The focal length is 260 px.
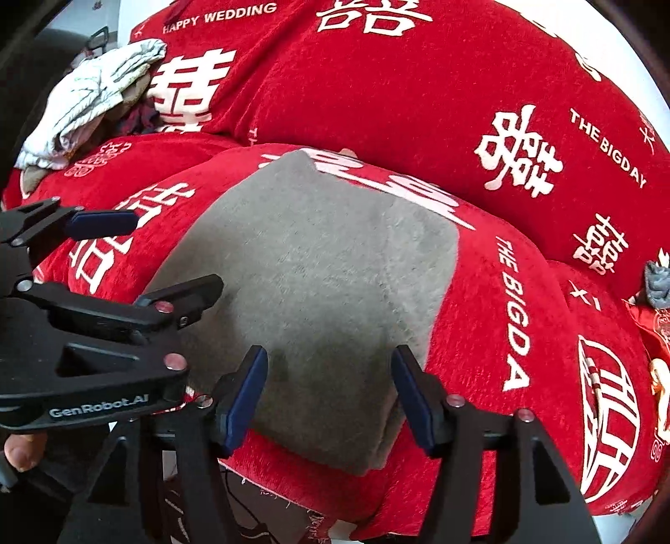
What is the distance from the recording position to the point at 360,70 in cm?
36.6

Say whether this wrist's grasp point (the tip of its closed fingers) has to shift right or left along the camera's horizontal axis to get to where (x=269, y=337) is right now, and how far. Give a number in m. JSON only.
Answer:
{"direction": "left", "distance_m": 0.035}

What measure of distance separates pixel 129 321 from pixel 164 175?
0.468m

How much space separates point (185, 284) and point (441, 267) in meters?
0.166

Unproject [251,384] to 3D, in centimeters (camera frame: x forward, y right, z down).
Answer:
(9.0, -2.9, 3.7)

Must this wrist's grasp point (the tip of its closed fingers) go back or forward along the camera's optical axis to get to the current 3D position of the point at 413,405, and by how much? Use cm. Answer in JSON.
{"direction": "back", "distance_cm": 4.6}

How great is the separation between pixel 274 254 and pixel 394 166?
1.345ft

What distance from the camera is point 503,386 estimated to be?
0.575 feet

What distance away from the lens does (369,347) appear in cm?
14.0

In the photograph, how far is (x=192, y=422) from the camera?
0.207 ft

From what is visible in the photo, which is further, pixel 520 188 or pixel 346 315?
pixel 520 188

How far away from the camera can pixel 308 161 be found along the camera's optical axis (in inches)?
11.01

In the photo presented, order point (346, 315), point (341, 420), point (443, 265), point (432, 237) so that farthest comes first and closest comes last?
point (432, 237)
point (443, 265)
point (346, 315)
point (341, 420)

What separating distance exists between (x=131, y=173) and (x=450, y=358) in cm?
58.7

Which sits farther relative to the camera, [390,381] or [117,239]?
[117,239]

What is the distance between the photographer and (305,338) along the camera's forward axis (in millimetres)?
146

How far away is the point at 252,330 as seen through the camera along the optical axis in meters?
0.145

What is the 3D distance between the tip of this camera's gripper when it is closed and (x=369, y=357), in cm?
2.3

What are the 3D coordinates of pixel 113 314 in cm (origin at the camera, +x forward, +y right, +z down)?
(6.3, -7.2, 0.9)

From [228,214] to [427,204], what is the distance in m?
0.314

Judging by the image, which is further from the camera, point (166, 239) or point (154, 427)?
point (166, 239)

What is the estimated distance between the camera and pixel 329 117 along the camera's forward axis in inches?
17.39

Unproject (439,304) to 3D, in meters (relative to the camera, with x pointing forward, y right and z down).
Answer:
(0.159, 0.074, 0.013)

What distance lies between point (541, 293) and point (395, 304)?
288mm

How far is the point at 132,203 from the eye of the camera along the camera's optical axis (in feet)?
0.937

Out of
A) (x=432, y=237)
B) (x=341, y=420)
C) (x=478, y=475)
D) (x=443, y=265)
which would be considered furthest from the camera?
(x=432, y=237)

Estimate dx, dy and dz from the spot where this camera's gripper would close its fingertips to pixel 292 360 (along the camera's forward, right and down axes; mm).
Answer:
(10, -21, 5)
